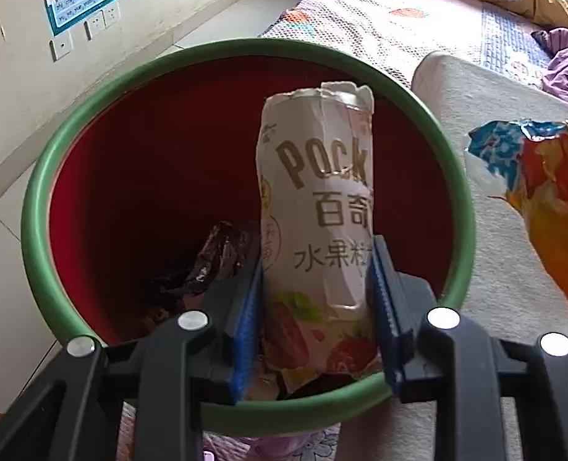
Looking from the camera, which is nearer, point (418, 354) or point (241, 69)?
point (418, 354)

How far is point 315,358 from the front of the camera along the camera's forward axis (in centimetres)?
9.3

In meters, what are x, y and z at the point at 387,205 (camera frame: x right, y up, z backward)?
(0.069, 0.016, -0.248)

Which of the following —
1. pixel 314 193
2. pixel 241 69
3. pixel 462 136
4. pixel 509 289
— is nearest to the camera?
pixel 314 193

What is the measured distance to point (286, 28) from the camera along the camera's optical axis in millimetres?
898

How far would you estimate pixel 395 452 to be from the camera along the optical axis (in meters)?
0.161

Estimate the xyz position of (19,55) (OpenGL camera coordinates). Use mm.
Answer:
(-884, 502, -911)

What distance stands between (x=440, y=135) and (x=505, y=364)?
0.550ft

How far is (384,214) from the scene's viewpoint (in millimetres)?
252

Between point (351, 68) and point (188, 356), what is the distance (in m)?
0.211

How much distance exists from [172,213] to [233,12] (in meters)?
1.929

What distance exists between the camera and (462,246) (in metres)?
0.172

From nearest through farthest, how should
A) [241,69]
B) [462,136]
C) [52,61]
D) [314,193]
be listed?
[314,193], [241,69], [462,136], [52,61]

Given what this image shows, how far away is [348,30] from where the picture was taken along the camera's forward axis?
0.937m

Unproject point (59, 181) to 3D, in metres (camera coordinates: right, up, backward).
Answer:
(-0.116, 0.019, -0.169)

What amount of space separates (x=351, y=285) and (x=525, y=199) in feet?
0.281

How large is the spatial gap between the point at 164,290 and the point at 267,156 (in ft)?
0.833

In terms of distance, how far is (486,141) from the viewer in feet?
0.500

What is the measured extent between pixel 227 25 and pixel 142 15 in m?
0.534

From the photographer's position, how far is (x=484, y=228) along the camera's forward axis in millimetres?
235

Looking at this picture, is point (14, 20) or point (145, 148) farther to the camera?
point (14, 20)

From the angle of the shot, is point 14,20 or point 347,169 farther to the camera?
point 14,20

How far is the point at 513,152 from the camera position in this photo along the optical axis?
133 mm
